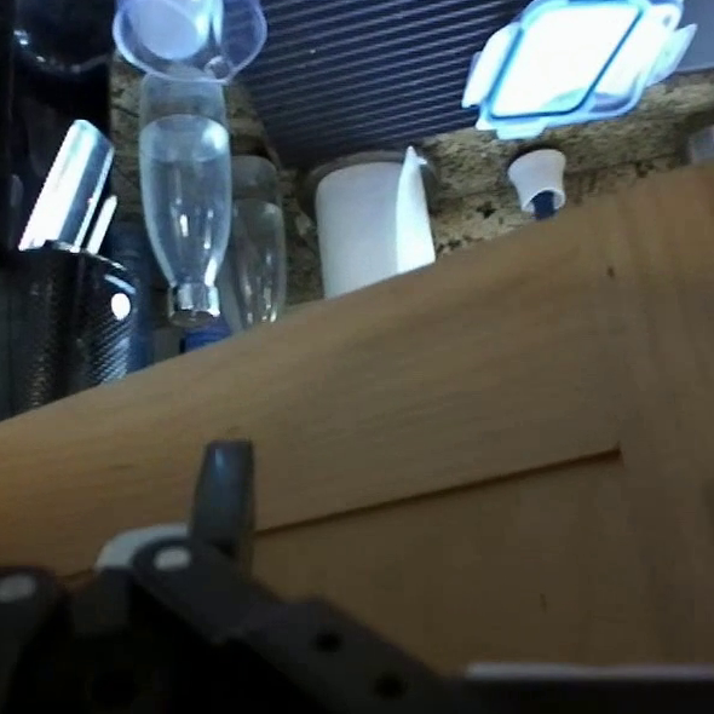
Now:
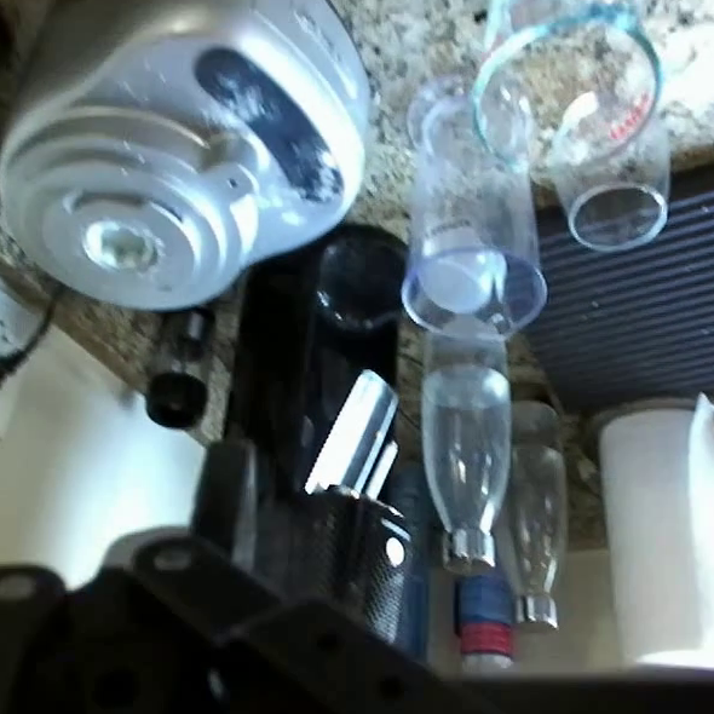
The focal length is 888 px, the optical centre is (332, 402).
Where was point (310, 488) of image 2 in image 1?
[24, 245]
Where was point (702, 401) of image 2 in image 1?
[410, 153]
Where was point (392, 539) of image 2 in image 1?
[117, 294]
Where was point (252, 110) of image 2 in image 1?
out of view
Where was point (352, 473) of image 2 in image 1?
[69, 229]
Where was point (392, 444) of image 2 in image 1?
[111, 198]
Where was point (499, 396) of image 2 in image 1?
[218, 148]
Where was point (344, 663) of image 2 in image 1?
on the gripper
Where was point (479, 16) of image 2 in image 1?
out of view
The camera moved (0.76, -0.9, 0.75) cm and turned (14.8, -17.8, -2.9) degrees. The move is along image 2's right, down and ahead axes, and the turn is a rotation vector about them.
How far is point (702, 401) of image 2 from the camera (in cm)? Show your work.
Same point in image 1: (410, 153)
Lens distortion: small
Without the rotation = (410, 153) rotated by (-14.8, 17.8, 2.9) degrees = (706, 392)
Parallax in y = 392 - 401 = -9 px, too small to triangulate
Estimated depth ≈ 99.7 cm
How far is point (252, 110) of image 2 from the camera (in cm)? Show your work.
Same point in image 1: out of view, so can't triangulate
Estimated depth ≈ 56.8 cm
